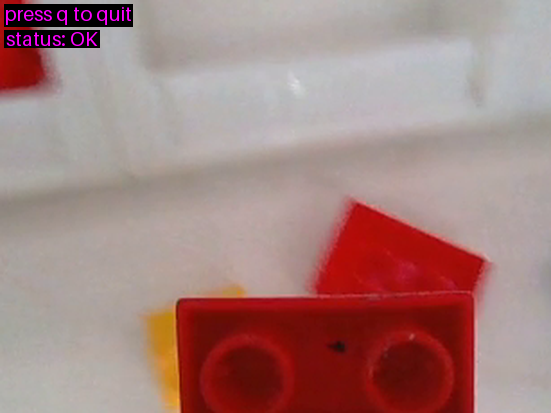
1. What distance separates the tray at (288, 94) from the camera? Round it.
8 inches
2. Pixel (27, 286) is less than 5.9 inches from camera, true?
No
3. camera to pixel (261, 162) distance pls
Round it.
9 inches
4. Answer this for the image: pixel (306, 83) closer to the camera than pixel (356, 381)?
No
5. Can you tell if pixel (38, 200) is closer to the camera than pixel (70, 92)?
No
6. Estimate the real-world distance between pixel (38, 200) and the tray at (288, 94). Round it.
4 inches
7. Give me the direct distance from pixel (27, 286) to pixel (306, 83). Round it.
4 inches
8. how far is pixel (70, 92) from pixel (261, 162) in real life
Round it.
3 inches
